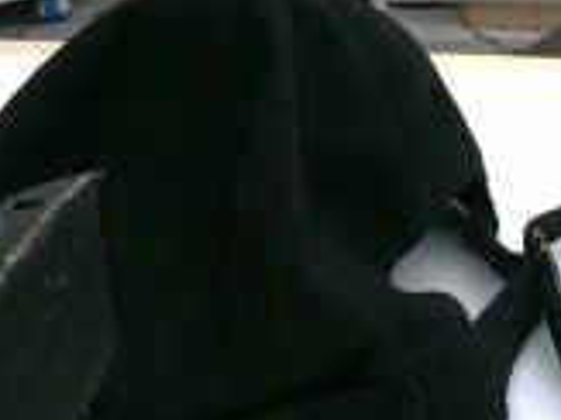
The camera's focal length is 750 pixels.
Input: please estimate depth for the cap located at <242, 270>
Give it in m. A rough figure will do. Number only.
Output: 0.16
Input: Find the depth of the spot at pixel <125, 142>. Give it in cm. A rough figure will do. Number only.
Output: 19
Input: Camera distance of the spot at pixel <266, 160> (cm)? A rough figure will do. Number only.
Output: 16
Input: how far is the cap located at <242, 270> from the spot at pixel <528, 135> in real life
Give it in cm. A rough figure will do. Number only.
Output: 23
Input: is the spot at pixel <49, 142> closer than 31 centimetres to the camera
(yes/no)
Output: yes
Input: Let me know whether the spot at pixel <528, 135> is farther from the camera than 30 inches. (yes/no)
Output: no
